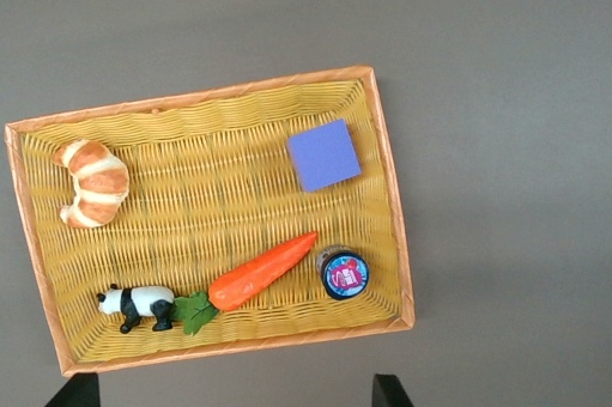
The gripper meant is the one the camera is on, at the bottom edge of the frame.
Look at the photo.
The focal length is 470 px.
Please tell me the depth of the basket seen at (217, 196) as seen from the camera.

54.9cm

For the fingers to point straight at the basket seen at (217, 196), how much horizontal and vertical travel is needed?

left: 4.6cm, then up: 6.3cm

How much reach is still needed along the approach axis to get level with the croissant seen at (100, 174)?

34.4cm

